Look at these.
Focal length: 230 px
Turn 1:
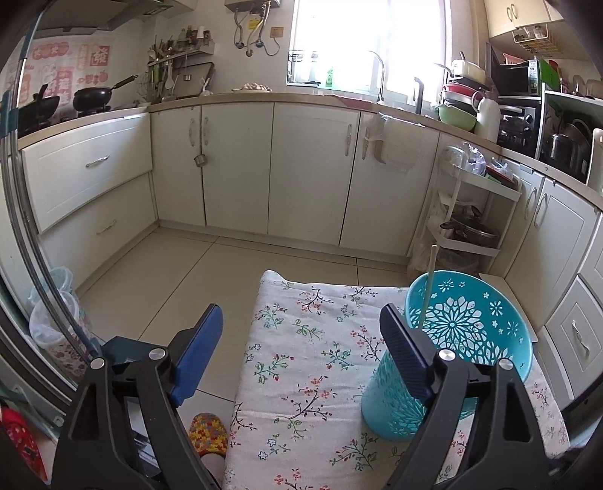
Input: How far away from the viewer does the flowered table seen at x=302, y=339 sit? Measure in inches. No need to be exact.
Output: 11 in, roughly.
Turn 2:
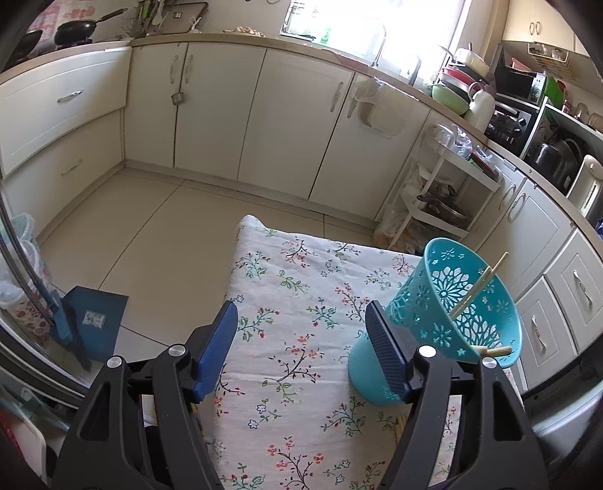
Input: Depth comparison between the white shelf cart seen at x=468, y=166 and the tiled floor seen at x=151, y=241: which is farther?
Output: The tiled floor is further away.
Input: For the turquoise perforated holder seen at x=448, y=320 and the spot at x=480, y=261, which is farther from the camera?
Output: The spot at x=480, y=261 is the more distant one.
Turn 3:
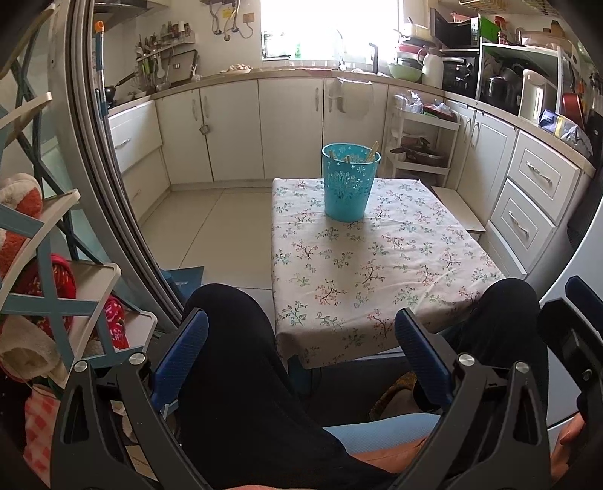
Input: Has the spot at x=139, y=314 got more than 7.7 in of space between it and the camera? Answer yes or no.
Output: Yes.
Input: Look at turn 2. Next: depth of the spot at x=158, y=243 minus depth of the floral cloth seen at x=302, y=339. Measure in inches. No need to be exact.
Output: About 21 in further away.
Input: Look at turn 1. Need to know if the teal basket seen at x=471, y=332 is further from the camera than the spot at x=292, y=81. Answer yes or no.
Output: No.
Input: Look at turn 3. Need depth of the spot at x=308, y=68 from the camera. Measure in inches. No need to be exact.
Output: About 52 in from the camera.
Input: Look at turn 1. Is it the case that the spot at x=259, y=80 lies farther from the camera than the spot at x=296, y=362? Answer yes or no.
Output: Yes.
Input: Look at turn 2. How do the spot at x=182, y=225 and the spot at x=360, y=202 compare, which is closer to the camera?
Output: The spot at x=182, y=225, I think.
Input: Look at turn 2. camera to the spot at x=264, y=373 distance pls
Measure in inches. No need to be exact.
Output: About 8 in.
